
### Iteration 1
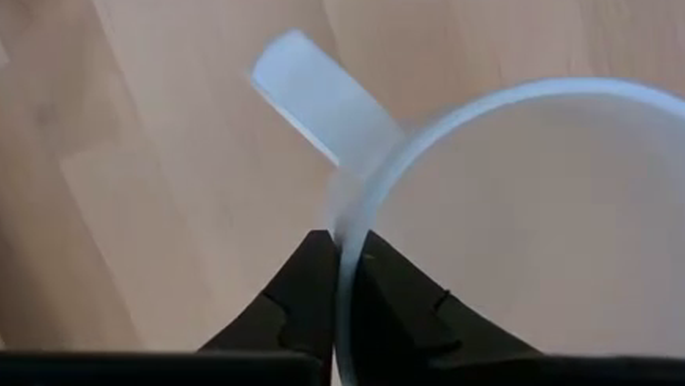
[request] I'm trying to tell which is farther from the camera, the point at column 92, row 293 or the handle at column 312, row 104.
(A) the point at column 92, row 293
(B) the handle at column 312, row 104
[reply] A

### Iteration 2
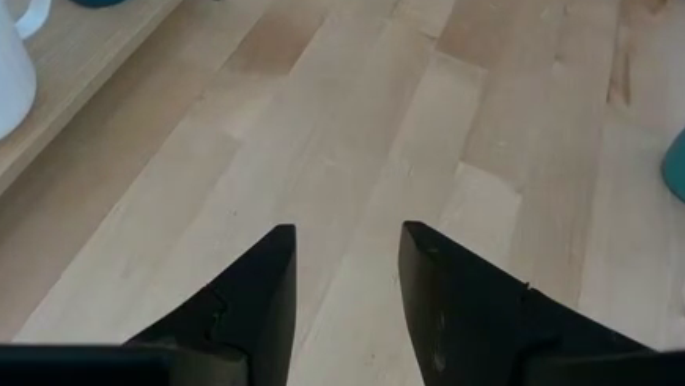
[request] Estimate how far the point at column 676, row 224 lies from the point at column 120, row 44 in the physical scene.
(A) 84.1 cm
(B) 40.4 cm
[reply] B
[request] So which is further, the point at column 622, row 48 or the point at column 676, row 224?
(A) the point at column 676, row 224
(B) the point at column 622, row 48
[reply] B
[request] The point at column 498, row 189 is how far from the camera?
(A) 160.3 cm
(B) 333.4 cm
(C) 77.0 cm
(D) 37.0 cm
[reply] D
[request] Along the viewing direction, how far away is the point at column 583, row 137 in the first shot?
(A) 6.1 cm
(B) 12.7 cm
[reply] B
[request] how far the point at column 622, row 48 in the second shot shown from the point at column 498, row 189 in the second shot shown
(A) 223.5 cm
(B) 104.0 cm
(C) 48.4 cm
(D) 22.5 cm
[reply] D
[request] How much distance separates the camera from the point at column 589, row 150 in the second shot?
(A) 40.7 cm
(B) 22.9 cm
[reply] A
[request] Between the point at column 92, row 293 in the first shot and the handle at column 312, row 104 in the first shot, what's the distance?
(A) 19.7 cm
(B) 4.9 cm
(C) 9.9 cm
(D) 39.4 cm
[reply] A
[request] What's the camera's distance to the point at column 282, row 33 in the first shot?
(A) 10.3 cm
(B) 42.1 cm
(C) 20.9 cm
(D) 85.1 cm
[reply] C
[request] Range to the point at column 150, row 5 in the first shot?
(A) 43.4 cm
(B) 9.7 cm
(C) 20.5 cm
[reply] C
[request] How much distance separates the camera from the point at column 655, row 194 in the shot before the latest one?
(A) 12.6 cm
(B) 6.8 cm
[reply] A
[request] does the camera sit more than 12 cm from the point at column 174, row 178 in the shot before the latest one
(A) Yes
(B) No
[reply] A
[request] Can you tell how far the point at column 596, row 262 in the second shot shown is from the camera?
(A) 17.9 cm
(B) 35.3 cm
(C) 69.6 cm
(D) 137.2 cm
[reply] B
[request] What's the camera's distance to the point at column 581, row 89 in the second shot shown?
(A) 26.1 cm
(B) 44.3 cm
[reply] B
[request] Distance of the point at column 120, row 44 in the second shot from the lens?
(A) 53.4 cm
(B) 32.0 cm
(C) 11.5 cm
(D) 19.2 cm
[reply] B
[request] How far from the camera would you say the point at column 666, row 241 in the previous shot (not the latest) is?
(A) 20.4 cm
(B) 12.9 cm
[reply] B
